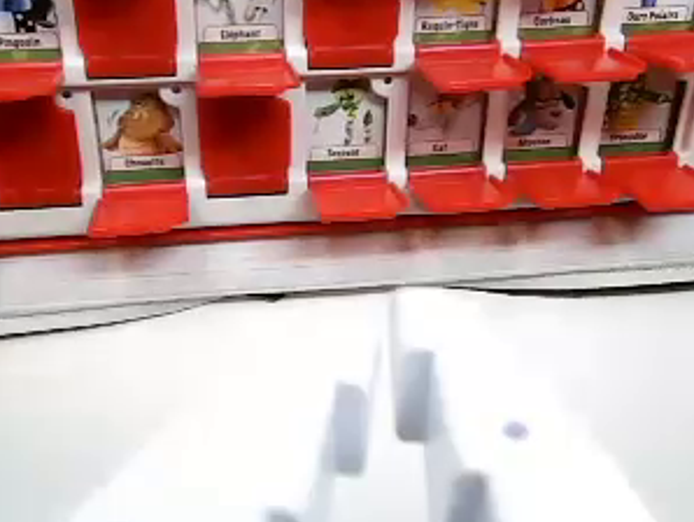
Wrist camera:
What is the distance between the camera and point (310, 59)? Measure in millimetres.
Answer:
232 mm.
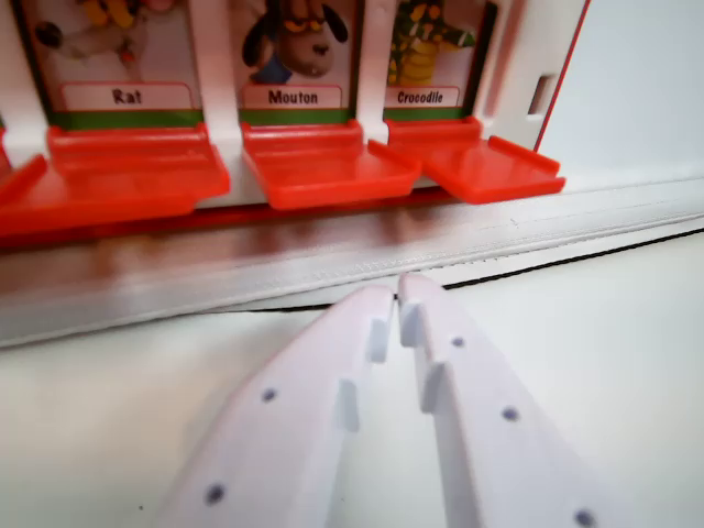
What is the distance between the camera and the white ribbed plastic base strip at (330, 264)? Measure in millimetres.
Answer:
99 mm.
